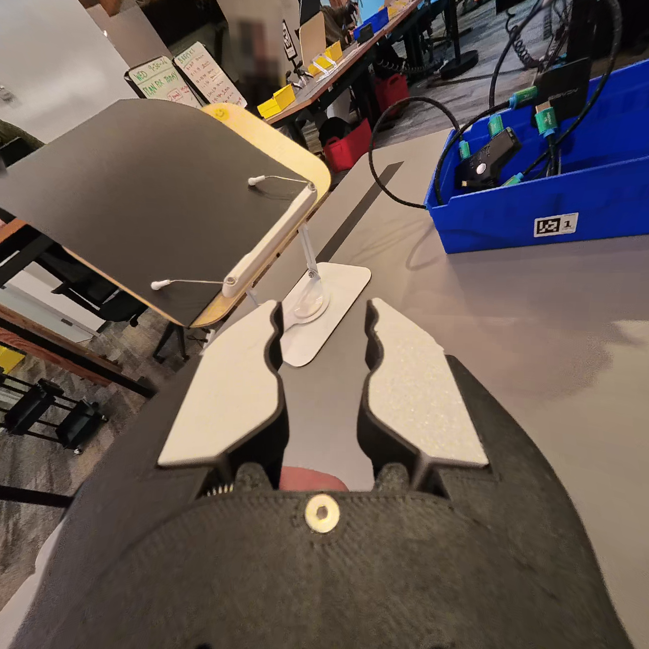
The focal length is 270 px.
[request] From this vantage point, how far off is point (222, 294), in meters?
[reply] 0.349 meters.
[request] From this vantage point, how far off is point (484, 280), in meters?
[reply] 0.376 meters.
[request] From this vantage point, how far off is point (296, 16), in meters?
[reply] 4.485 meters.
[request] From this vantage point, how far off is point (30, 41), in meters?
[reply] 2.875 meters.
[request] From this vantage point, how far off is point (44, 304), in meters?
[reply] 2.909 meters.
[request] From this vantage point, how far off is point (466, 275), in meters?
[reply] 0.396 meters.
